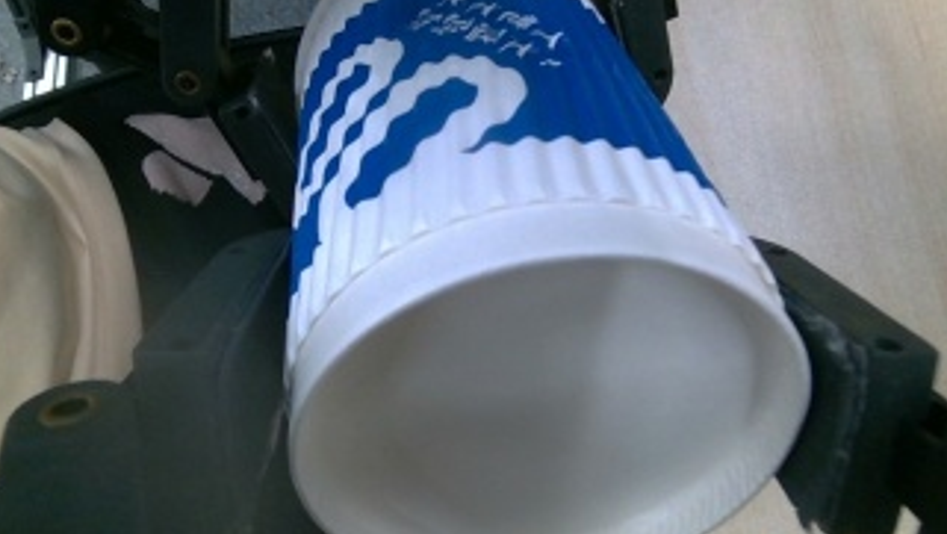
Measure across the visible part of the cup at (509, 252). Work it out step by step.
Physical span ≈ 5.1 cm
Edges: (293, 252), (756, 252)
Span in the image = 756 - 293 = 463 px
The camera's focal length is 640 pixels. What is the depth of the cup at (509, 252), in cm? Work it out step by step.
Depth = focal length * physical span / span in the image = 640 * 5.1 / 463 = 7.0 cm
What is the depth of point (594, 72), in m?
0.077
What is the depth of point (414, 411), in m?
0.070
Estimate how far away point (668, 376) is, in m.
0.070
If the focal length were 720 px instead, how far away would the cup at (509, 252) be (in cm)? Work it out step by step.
Depth = focal length * physical span / span in the image = 720 * 5.1 / 463 = 7.9 cm
